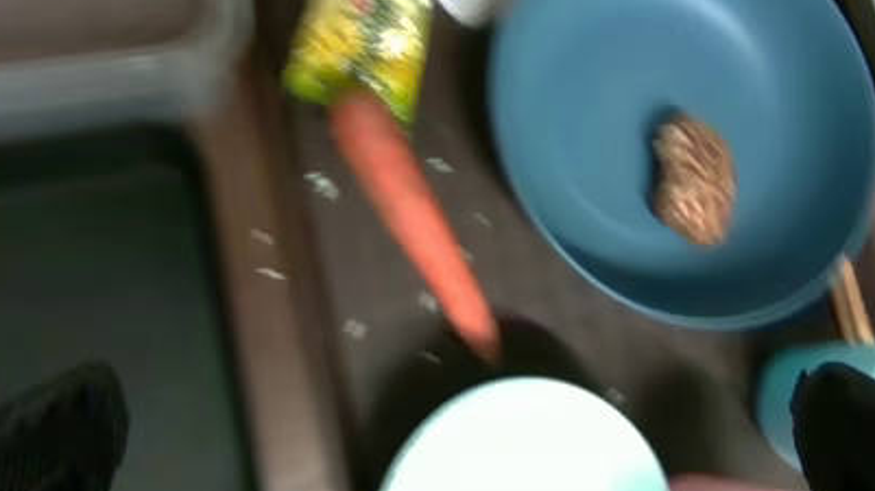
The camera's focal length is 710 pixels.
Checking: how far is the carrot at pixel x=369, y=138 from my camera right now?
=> 12.1 in.
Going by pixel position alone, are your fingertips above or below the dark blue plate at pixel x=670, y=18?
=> Below.
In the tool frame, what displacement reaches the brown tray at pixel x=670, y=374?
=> Right by 4.0 in, down by 7.0 in and forward by 7.5 in.
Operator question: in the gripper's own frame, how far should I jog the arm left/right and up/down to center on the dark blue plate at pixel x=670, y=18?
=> Right by 4.4 in and down by 1.3 in.
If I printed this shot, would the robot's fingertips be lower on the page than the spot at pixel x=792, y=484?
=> No.
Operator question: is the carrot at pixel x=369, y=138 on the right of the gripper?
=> No.
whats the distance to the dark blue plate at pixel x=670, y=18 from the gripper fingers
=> 12.8 in.
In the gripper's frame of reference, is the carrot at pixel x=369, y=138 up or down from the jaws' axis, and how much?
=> Down by 2.3 in.
